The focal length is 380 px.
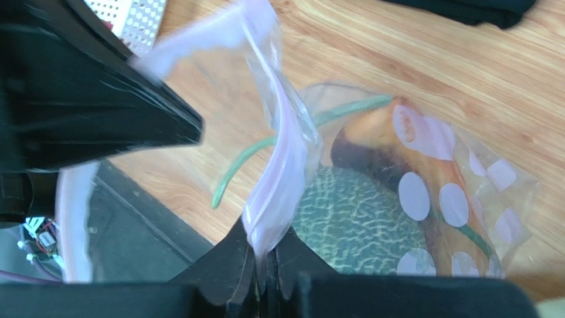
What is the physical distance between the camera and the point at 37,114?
0.462 ft

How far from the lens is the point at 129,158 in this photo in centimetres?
48.9

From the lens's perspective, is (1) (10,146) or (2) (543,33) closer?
(1) (10,146)

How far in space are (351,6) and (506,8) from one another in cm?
14.2

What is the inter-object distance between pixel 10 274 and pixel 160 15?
17.32 inches

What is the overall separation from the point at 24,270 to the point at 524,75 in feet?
2.193

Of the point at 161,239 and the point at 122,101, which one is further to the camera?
the point at 161,239

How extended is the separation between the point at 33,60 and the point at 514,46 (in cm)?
37.7

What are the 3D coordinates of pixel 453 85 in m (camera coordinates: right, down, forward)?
(0.160, -0.069, 0.366)

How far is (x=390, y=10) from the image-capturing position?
39.1 centimetres

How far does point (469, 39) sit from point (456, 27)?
0.053 feet

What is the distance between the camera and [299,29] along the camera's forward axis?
422mm

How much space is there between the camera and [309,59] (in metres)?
0.416

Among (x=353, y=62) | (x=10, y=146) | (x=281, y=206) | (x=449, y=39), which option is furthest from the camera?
(x=353, y=62)

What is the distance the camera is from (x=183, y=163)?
1.507 feet

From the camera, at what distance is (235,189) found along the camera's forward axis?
0.433m

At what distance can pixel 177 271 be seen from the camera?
0.449m

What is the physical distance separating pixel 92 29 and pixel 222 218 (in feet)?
1.039

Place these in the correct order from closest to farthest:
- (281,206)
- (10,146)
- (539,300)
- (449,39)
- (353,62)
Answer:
1. (281,206)
2. (10,146)
3. (539,300)
4. (449,39)
5. (353,62)

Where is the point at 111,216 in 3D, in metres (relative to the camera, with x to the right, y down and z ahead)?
(-0.229, 0.077, 0.491)

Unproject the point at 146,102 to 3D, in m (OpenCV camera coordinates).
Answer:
(-0.059, -0.024, 0.160)

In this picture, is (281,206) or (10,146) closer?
(281,206)

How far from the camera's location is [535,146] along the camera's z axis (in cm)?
34.0
